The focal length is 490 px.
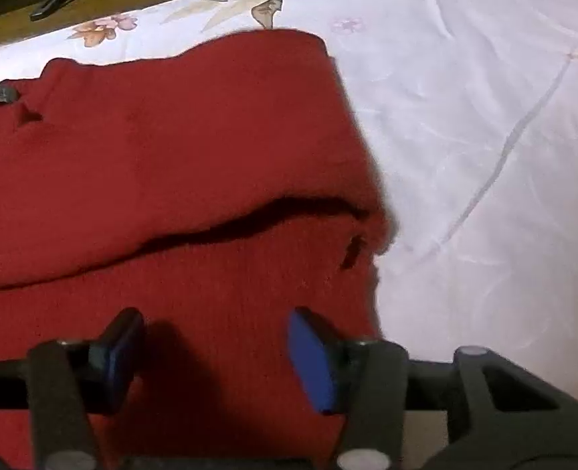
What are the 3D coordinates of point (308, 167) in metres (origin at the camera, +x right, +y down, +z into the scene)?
(0.008, -0.028, 0.205)

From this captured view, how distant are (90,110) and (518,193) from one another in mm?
236

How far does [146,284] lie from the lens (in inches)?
6.87

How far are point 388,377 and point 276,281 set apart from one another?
89mm

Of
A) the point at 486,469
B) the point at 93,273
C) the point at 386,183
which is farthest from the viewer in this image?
the point at 386,183

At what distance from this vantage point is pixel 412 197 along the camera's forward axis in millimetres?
206

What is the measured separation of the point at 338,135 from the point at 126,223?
4.00 inches

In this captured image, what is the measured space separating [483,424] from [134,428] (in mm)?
105

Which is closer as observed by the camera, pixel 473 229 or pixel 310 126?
pixel 473 229

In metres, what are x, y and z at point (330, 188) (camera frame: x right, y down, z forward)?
(0.016, -0.018, 0.193)

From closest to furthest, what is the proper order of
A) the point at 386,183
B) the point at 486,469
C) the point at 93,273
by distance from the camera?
1. the point at 486,469
2. the point at 93,273
3. the point at 386,183

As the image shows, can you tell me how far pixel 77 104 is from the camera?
0.28 metres

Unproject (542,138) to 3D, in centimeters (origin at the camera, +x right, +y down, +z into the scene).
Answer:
(13.1, -4.6, 22.6)

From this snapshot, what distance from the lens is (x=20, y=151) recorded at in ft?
0.83

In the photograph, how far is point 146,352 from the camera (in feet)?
0.50

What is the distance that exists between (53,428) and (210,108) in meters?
0.21

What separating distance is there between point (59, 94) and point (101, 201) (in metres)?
0.13

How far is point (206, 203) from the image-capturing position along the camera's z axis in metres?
0.20

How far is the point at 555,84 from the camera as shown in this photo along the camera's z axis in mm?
258

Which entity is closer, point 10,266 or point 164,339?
point 164,339

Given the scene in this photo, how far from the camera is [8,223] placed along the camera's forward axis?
207 millimetres

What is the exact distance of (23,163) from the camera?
0.24 metres

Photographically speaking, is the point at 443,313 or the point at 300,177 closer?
the point at 443,313
